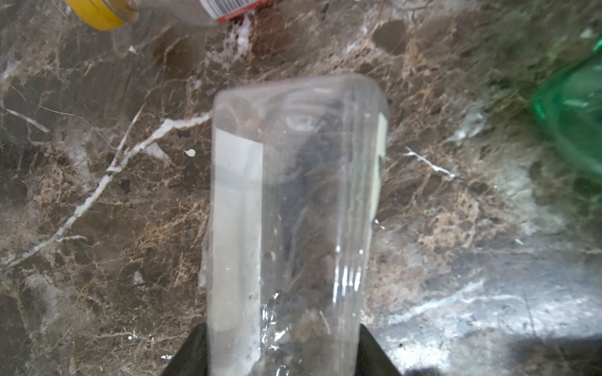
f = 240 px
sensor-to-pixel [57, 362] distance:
6.0 inches
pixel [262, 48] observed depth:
5.4 inches
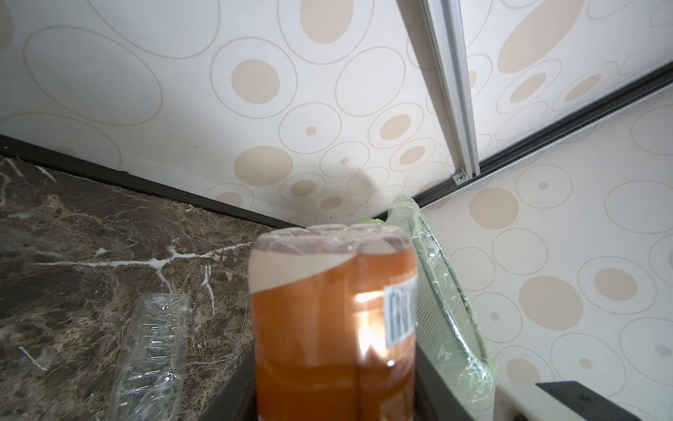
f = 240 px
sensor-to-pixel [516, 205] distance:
23.1 inches
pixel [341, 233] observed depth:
2.6 inches
